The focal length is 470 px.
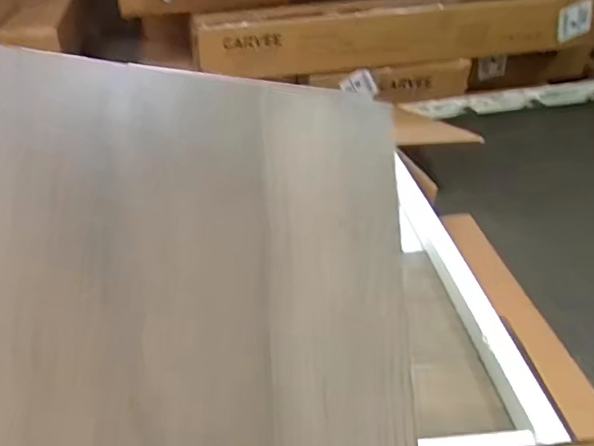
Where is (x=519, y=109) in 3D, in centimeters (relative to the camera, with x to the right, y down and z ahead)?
(63.7, -32.9, 145.3)

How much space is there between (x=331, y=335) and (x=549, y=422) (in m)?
0.323

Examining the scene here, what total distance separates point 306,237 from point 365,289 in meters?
0.044

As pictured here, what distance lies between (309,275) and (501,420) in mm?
354

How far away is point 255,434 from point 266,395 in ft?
0.054

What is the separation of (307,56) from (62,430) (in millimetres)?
1544

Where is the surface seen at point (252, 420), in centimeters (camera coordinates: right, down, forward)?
(-2.0, 8.6, 20.5)

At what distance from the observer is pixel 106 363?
0.176 meters

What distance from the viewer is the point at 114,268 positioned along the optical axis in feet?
0.593

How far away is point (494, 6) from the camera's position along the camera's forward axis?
1.652m

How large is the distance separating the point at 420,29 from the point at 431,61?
112 millimetres

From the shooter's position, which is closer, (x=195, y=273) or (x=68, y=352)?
(x=68, y=352)

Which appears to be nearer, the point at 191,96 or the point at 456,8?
the point at 191,96

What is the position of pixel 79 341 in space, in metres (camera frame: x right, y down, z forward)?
(-0.082, 0.045, 0.171)

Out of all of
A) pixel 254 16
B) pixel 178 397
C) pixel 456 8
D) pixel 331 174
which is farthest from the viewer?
pixel 456 8

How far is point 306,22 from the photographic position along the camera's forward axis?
4.880 feet

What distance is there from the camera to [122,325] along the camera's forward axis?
0.181 metres

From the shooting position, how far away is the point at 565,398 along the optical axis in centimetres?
69.9

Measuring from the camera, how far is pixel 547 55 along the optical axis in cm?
201.8

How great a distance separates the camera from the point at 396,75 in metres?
1.696

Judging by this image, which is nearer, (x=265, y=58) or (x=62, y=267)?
(x=62, y=267)

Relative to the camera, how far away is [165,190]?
0.194m

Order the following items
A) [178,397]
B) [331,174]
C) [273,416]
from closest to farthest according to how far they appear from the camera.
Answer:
1. [178,397]
2. [273,416]
3. [331,174]
